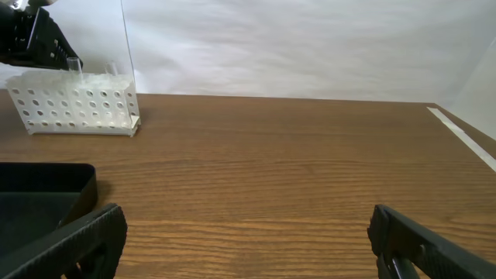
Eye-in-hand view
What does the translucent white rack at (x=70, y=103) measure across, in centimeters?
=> I'd estimate 10 centimeters.
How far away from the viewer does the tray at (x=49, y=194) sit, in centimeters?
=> Looks like 32 centimeters.
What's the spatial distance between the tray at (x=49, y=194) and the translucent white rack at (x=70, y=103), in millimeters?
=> roughly 164 millimeters
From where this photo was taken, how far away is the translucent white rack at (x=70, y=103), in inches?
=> Its depth is about 16 inches.
